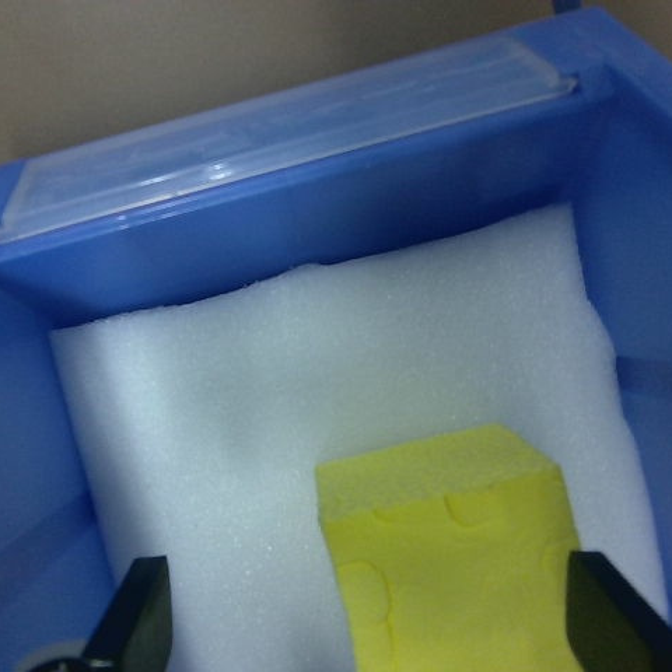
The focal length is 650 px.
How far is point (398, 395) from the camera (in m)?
0.205
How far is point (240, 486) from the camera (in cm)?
20.6
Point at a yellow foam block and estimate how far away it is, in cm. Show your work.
Position in the image: (451, 535)
Edges: (340, 589), (575, 538)
Size in the image = sqrt((575 - 340)^2 + (589 - 538)^2) = 240 px
Physical size ≈ 5.4 cm
Depth = focal length * physical size / size in the image = 650 * 5.4 / 240 = 14.6 cm
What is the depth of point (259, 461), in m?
0.206
